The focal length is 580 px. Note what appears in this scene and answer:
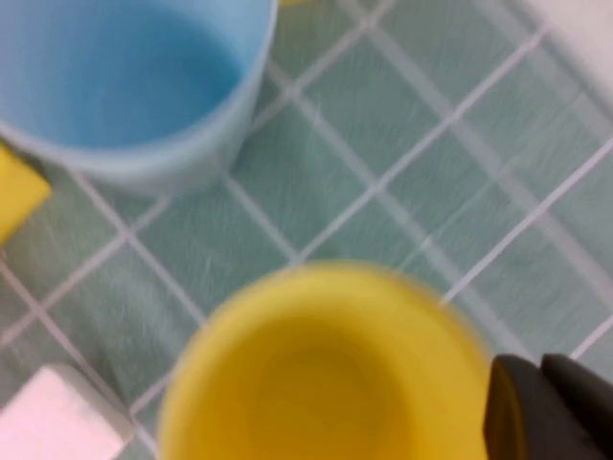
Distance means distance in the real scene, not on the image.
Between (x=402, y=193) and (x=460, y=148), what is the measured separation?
33 millimetres

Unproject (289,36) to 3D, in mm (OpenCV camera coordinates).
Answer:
(-4, -87, 251)

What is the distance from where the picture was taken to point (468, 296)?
24.6 cm

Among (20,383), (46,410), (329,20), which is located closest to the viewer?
(46,410)

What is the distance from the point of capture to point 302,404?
0.745 feet

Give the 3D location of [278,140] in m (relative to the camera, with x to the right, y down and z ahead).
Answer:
(-0.009, -0.041, 0.246)

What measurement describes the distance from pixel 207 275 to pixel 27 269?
7.0 centimetres

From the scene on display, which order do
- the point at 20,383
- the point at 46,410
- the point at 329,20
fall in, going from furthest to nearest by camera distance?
the point at 329,20
the point at 20,383
the point at 46,410

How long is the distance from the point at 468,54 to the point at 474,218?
0.073 metres

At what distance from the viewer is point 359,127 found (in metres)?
0.250

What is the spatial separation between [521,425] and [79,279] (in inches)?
7.40

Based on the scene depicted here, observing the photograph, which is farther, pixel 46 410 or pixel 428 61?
pixel 428 61

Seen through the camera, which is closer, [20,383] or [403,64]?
[20,383]

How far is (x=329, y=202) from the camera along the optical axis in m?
0.245

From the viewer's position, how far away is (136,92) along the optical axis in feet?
0.781

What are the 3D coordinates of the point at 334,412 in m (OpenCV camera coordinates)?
(0.014, 0.069, 0.228)

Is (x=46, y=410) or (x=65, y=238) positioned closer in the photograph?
(x=46, y=410)

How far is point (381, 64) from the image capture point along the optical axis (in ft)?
0.833

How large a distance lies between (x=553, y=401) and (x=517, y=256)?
16.8cm

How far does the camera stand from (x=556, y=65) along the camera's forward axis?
0.260m

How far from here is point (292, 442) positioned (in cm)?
22.5

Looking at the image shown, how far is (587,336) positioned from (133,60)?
0.730 feet

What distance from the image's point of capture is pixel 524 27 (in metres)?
0.259
